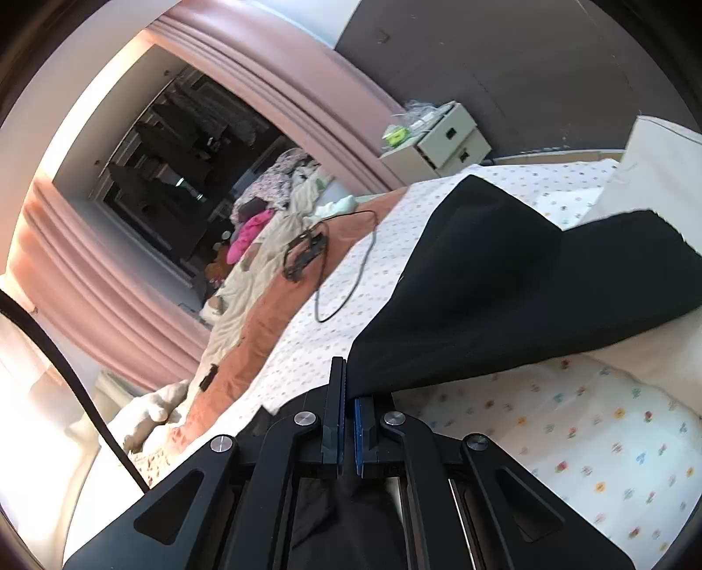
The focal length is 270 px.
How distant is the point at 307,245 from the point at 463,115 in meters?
1.05

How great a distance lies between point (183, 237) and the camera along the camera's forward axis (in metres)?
1.63

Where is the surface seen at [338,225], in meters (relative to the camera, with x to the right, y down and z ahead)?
(-0.017, -0.197, 0.708)

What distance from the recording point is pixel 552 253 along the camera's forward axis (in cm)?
15.2

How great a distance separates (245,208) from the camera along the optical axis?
63.70 inches

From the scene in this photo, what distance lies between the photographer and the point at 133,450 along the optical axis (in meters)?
0.82

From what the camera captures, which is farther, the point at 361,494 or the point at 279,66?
the point at 279,66

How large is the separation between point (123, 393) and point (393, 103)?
98.09 inches

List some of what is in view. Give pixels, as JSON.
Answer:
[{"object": "dark wall", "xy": [549, 66]}]

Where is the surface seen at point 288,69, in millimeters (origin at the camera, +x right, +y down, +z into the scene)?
(-314, -1278, 1124)

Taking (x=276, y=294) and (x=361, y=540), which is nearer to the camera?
(x=361, y=540)

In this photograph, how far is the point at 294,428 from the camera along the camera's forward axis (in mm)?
74

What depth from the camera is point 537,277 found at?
0.491 feet

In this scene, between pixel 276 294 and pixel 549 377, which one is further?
pixel 276 294

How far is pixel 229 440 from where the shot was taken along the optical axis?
0.07m

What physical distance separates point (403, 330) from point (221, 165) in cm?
206.5

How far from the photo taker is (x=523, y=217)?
0.16 m

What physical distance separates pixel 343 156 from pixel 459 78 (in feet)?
2.48
